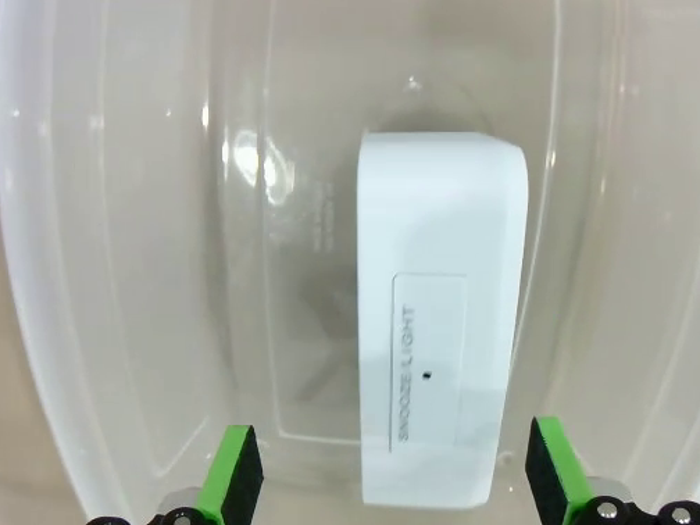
Query: Give me the range from the camera to the bare white clock located at (438, 315).
A. 14.2 cm B. 62.2 cm C. 29.8 cm
Result: A
Query: Give me the range from the camera to the spot at pixel (211, 7).
A. 12.6 cm B. 27.2 cm C. 8.6 cm D. 18.5 cm
Result: D
Query: Give me the range from the camera to the spot at pixel (285, 322).
A. 12.6 cm B. 6.8 cm C. 23.1 cm D. 42.4 cm
Result: C
Query: Give me the range from the camera to the spot at pixel (95, 163).
A. 13.4 cm B. 6.7 cm C. 3.3 cm D. 26.9 cm
Result: A
Query: Give me the range from the camera to the spot at pixel (11, 467).
A. 19.8 cm B. 28.2 cm
Result: B
Query: Give me the range from the camera to the spot at pixel (568, 252).
A. 9.8 cm B. 4.6 cm C. 44.4 cm D. 20.9 cm
Result: D
